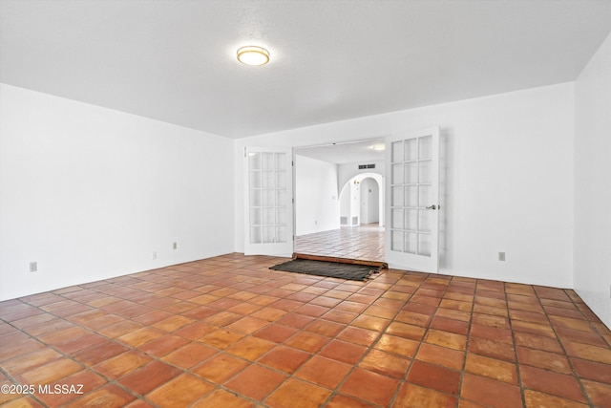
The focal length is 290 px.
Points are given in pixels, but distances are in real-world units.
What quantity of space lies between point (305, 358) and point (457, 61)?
10.1 feet

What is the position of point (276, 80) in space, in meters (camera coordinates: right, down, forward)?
(-0.33, -1.41, 3.34)

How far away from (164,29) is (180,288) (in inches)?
114

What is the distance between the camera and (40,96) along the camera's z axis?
11.8 feet

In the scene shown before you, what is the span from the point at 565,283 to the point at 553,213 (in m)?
0.86

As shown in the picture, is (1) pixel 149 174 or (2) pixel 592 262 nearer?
(2) pixel 592 262

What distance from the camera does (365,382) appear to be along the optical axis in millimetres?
1763

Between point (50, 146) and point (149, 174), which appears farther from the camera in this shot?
point (149, 174)

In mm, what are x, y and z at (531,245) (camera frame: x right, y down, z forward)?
(2878, 523, 3707)

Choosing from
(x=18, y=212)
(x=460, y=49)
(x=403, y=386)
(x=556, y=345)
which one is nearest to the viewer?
(x=403, y=386)

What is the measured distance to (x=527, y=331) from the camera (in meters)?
2.44

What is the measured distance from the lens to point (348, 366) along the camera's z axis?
6.34 feet

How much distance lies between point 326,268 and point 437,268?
5.43 ft

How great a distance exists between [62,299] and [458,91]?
213 inches

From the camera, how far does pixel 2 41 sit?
2.44 meters

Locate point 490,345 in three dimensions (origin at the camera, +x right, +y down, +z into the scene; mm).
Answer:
(1396, 1068, 2197)

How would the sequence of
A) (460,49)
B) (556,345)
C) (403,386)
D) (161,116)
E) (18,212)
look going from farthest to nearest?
1. (161,116)
2. (18,212)
3. (460,49)
4. (556,345)
5. (403,386)

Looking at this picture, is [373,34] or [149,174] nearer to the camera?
[373,34]

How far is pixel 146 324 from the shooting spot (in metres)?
2.64

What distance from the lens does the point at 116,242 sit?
4.35 meters

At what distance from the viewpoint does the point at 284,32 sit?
2375 mm

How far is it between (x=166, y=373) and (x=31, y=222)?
10.0 ft

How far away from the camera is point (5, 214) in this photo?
334 cm
